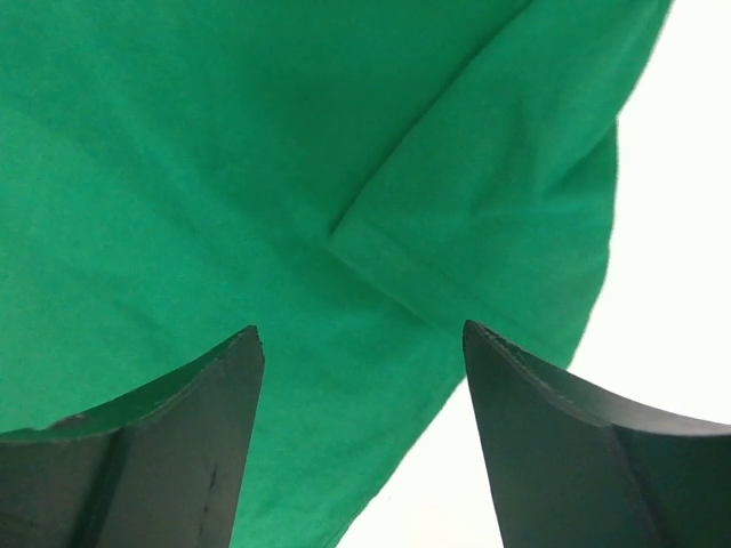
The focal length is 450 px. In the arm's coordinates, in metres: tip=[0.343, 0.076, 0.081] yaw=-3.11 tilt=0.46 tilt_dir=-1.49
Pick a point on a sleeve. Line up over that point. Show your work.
Sleeve: pixel (503, 217)
Spot straight below the gripper: (368, 258)
Offset right in the image: about 0.062 m
Offset up in the image: about 0.020 m
Image right, in the arm's axes = (cos(yaw), sin(yaw)) = (cos(-3.11), sin(-3.11)) = (-1.000, -0.032)
Image up, in the arm's axes = (-sin(yaw), cos(yaw)) = (0.032, -1.000)
Move = offset right * image right + offset up * image up = 0.062 * (-1.000, -0.032) + 0.020 * (0.032, -1.000) = (-0.061, -0.022) m
Target = tip + move = (0.343, 0.076) + (-0.061, -0.022) = (0.282, 0.054) m
Distance to move = sqrt((-0.061)^2 + (-0.022)^2) = 0.065 m
Lined up before the move (within 0.02 m)? 0.065 >= 0.02, so no
